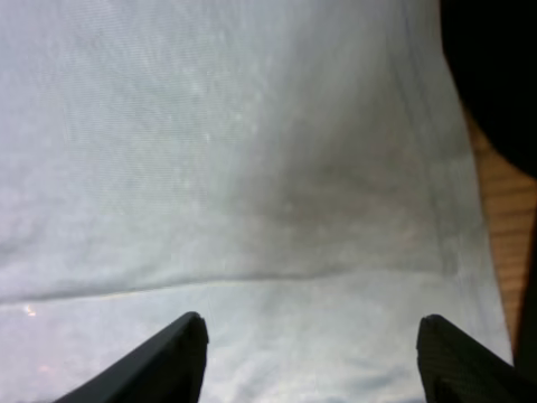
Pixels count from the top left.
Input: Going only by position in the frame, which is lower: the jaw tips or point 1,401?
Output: In the frame, point 1,401 appears lower than the jaw tips.
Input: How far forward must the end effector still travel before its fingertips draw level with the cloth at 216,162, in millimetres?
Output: Along the tool axis, the cloth at 216,162 sits beyond the tool tip by 65 millimetres.
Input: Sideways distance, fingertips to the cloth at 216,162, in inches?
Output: For the fingers to line up with the cloth at 216,162, the hand should shift 1.5 inches to the left.
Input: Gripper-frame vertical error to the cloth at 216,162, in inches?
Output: In the gripper's own frame, the vertical correction needed to align with the cloth at 216,162 is 1.0 inches up.
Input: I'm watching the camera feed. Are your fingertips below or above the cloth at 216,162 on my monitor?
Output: The fingertips appear below the cloth at 216,162 in the image.
